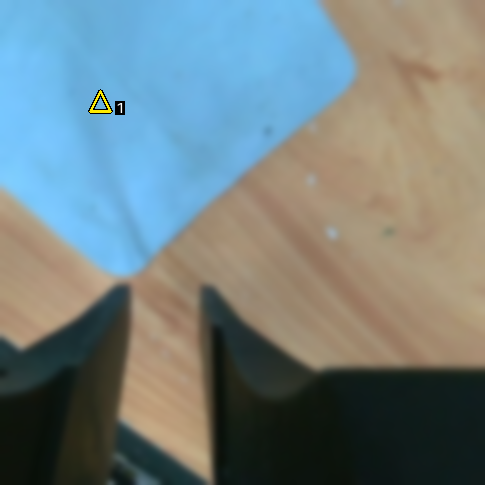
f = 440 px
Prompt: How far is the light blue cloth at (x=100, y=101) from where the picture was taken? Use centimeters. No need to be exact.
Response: 17

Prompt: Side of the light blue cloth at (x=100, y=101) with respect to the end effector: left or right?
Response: left

